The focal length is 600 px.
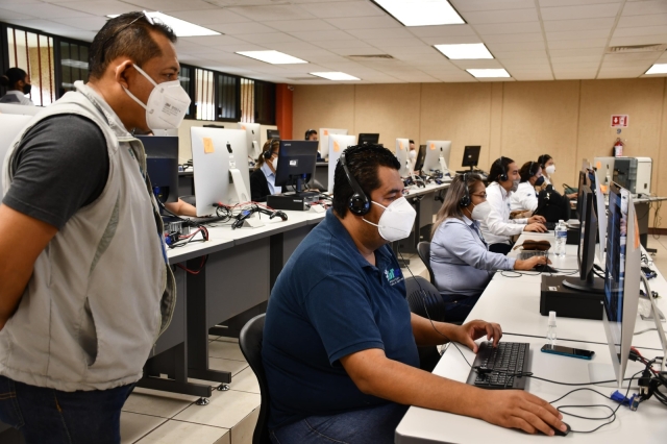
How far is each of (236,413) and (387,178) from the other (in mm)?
1572

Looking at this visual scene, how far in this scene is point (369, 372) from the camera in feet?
4.25

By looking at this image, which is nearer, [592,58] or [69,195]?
[69,195]

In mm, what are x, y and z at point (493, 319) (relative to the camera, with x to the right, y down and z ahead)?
(551, 336, 2059)

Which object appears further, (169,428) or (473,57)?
(473,57)

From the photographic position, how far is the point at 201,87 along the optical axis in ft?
33.1

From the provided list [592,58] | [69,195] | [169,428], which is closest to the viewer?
[69,195]

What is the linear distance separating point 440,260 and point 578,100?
873 cm

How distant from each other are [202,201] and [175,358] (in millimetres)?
869

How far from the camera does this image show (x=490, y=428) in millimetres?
1202

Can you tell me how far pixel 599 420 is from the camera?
1267mm

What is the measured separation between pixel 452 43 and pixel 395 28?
1.08 m

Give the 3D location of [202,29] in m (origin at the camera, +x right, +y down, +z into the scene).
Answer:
(-1.48, -2.18, 6.77)

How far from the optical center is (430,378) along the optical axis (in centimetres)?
130

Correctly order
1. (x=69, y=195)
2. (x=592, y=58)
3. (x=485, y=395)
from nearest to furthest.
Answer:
(x=69, y=195)
(x=485, y=395)
(x=592, y=58)

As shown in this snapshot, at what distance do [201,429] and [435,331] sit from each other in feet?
4.12

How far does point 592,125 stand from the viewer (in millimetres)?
10625

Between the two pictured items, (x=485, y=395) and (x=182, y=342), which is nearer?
(x=485, y=395)

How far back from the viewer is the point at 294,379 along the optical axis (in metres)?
1.46

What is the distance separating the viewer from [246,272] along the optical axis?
11.2 ft

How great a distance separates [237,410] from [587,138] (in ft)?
31.8

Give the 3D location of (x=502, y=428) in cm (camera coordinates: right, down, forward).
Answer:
(34, 42, 121)

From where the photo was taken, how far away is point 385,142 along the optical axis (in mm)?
12367
